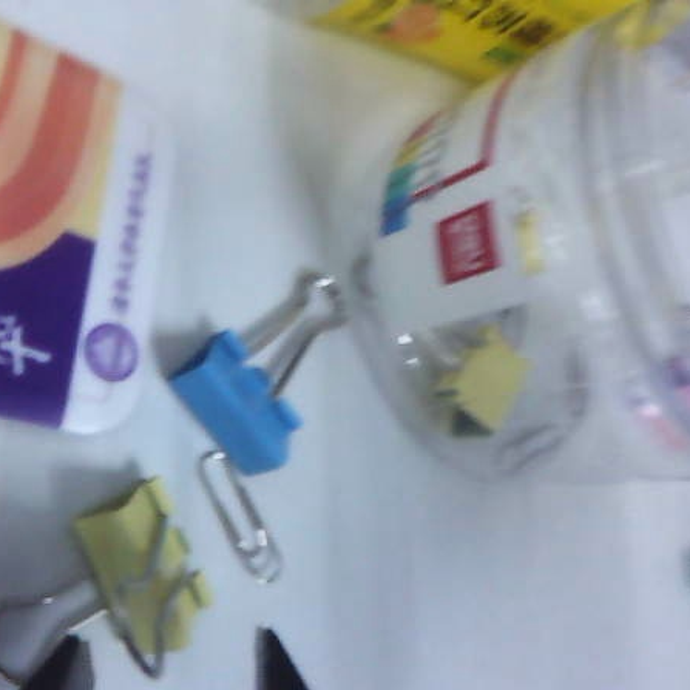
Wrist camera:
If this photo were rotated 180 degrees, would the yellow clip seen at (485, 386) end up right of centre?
no
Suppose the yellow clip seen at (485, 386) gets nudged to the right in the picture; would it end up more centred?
no
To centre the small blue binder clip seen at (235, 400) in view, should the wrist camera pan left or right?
left
